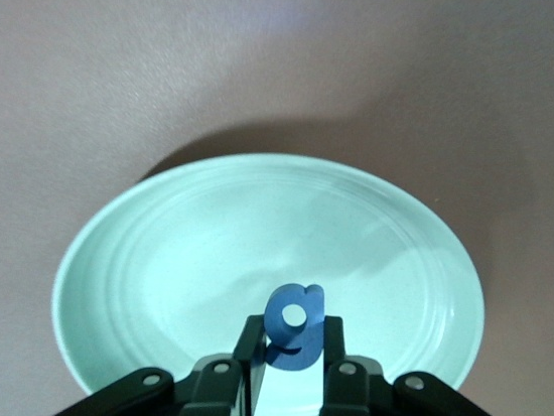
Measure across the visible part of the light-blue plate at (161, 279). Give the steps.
Physical size ≈ 17.4 cm
Opposite edges: (58, 274), (474, 269)
Size in pixels = √((474 - 58)² + (274 - 269)²) = 416 px
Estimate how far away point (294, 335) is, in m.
0.150
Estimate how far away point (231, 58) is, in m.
0.151
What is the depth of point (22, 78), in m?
0.151
